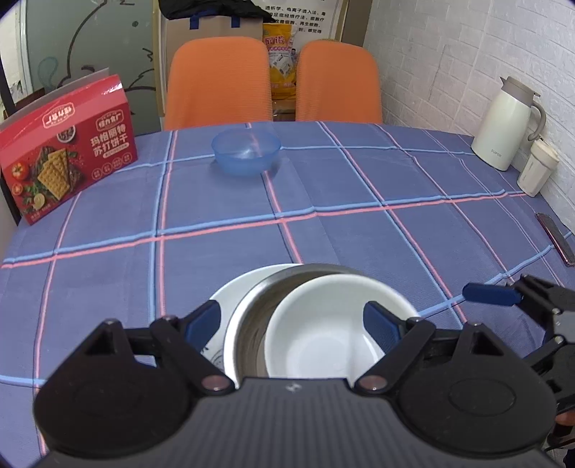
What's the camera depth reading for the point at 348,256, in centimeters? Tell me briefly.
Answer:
Approximately 30.1 cm.
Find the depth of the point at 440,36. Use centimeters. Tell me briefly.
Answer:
Looks like 68.7 cm.
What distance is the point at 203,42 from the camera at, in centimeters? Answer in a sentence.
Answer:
That's 67.4 cm.
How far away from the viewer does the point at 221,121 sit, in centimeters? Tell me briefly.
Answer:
83.0 cm.
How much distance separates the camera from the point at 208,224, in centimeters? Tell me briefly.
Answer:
Depth: 30.6 cm.
